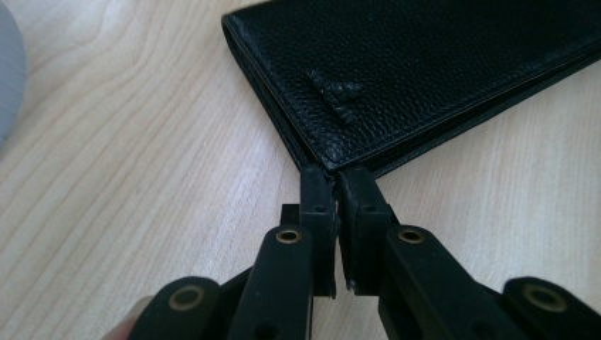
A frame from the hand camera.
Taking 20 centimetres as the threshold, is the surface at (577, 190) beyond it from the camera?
no
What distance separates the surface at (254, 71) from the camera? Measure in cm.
14.2
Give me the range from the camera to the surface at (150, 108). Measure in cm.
17.0
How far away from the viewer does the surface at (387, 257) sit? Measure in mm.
71
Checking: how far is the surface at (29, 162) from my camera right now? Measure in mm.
172
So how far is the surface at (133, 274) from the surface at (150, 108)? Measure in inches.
3.4
